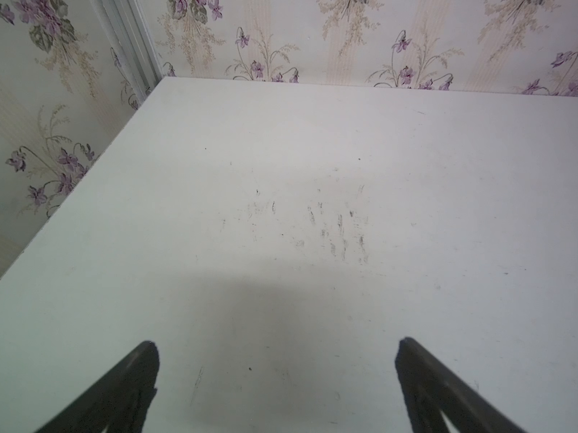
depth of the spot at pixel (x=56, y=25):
26.5 cm
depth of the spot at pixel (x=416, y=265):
20.4 cm
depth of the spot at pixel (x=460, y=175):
26.4 cm
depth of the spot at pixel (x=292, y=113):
33.3 cm
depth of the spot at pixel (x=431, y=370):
7.8 cm
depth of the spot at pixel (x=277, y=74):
39.7 cm
